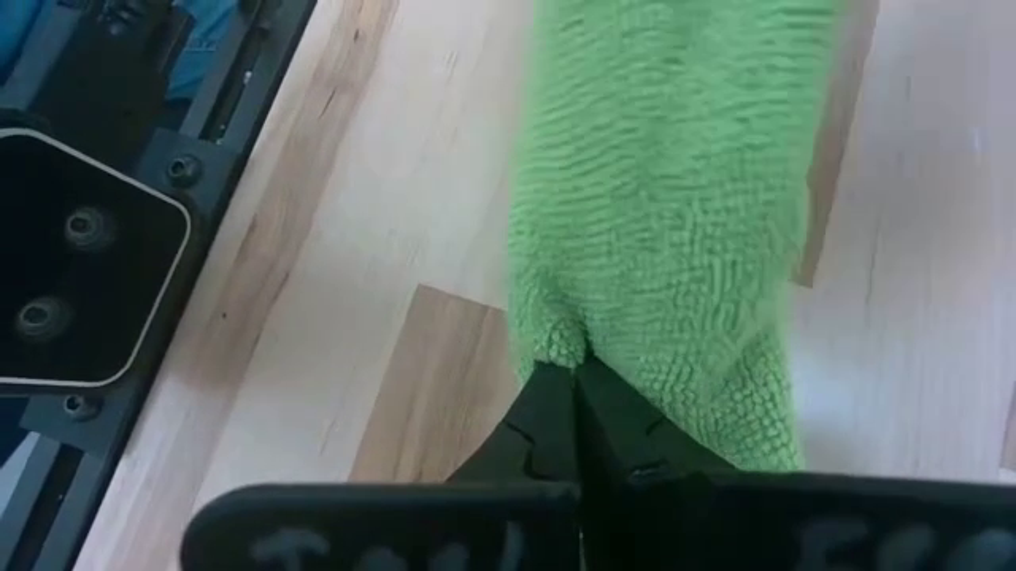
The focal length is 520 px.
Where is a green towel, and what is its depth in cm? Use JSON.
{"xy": [675, 94], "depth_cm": 9.9}
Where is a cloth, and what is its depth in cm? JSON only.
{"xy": [210, 34], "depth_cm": 13.0}
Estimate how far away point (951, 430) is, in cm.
11.2
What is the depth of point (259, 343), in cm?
12.1
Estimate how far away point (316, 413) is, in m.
0.12
